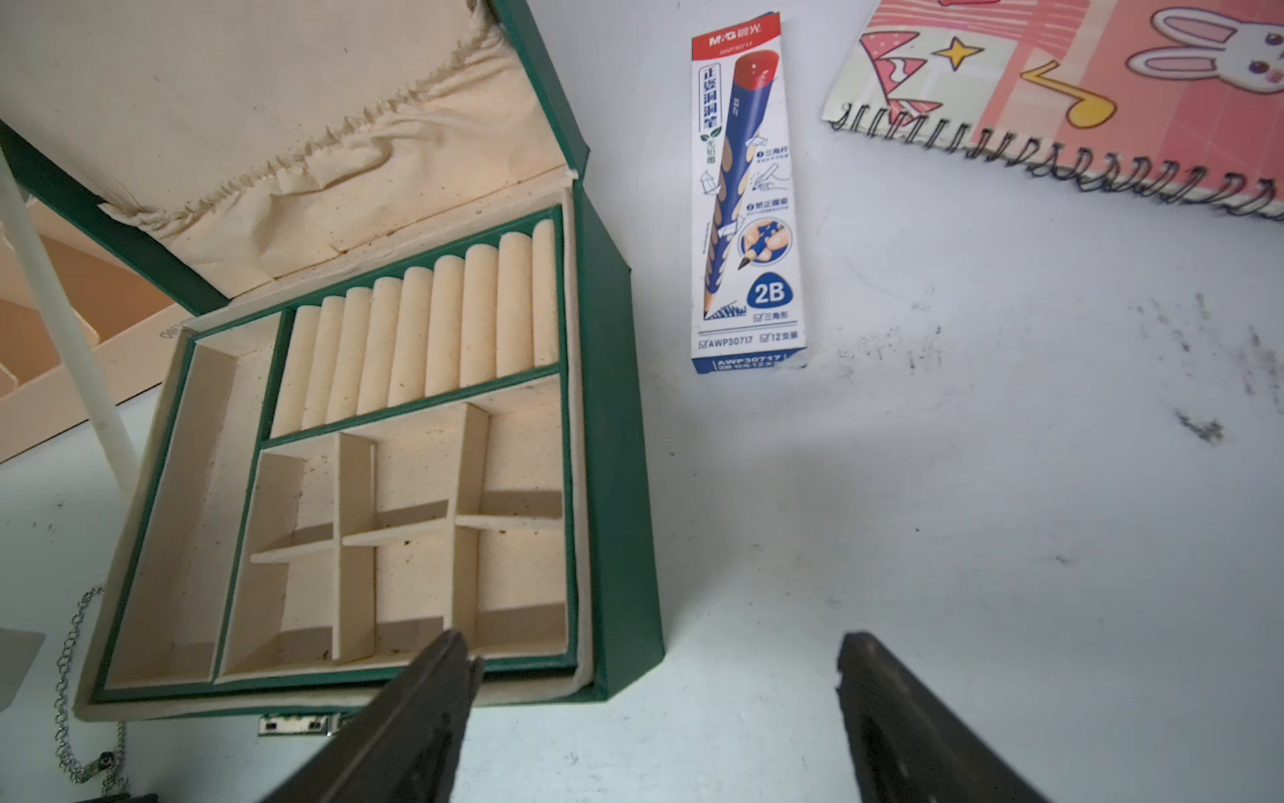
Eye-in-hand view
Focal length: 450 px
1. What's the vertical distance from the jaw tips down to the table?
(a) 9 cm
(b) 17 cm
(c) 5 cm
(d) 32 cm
a
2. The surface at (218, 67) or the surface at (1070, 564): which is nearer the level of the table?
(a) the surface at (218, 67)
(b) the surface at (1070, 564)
b
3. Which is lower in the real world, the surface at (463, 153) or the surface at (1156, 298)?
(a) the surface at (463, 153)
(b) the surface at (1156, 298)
b
